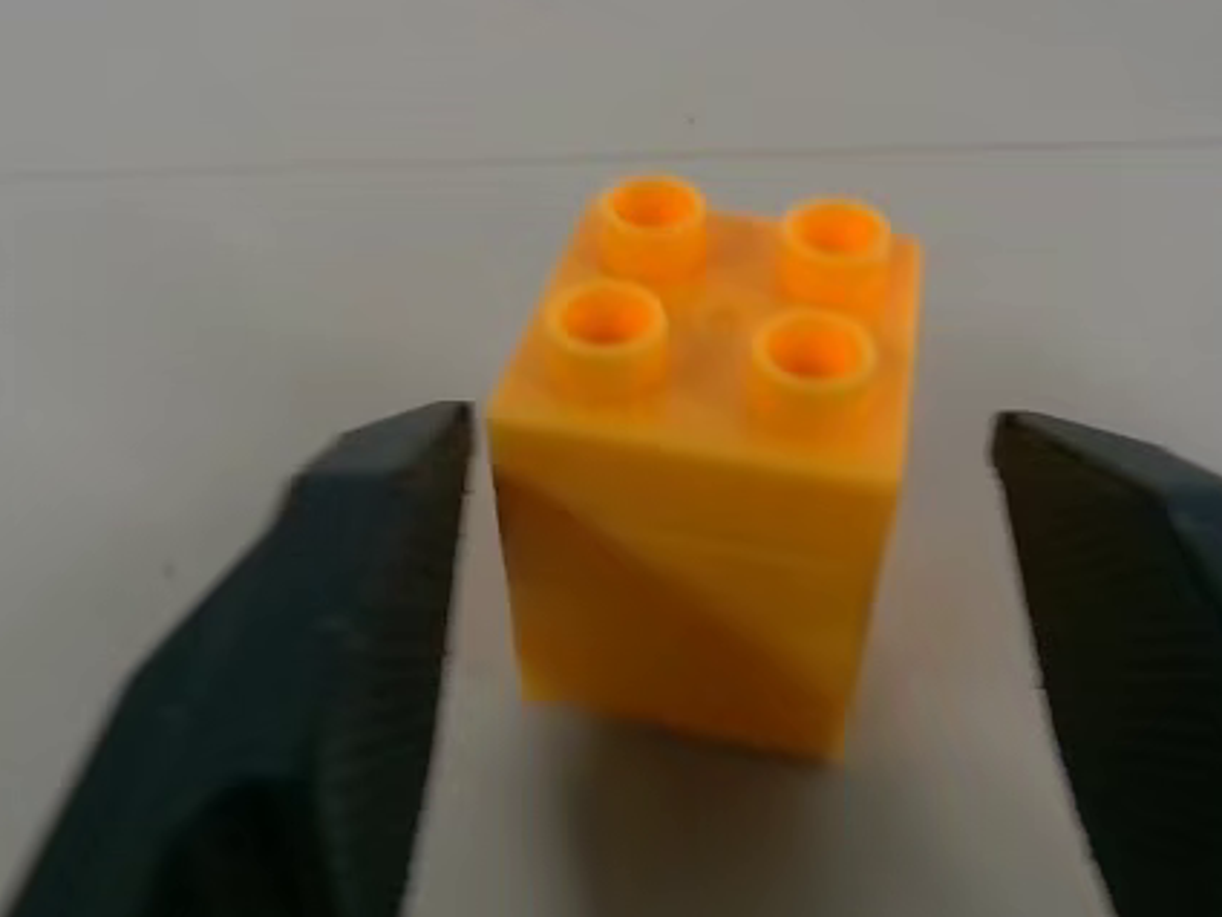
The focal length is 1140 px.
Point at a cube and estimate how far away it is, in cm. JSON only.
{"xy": [707, 491], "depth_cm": 9.0}
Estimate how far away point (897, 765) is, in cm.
10.4
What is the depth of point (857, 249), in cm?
10.4
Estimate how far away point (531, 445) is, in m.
0.09
